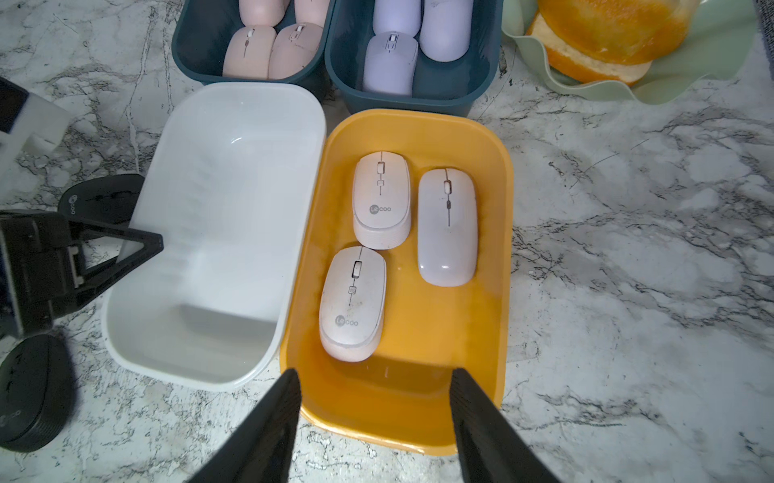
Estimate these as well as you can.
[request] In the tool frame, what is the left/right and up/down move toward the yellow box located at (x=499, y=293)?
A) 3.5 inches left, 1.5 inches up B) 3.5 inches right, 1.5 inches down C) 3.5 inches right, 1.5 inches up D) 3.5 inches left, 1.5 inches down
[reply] B)
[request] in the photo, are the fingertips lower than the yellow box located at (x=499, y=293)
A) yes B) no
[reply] A)
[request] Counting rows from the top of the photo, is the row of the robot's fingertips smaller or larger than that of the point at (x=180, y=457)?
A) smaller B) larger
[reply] A)
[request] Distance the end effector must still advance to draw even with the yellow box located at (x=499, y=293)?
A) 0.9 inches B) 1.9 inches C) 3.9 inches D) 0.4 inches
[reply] C)
